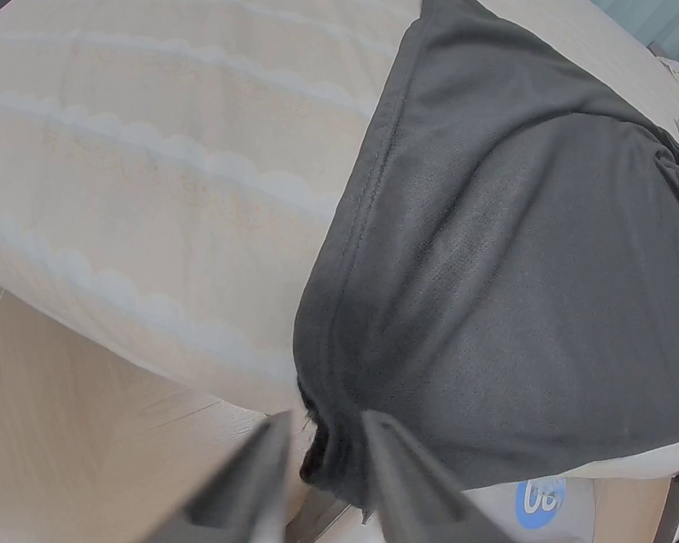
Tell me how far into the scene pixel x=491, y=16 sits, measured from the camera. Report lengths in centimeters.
24 cm
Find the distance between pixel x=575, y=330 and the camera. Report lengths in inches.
6 in
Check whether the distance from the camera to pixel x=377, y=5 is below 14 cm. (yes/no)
No
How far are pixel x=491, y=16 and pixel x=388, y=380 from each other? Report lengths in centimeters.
38 cm
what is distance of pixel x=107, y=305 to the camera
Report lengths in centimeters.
11 cm
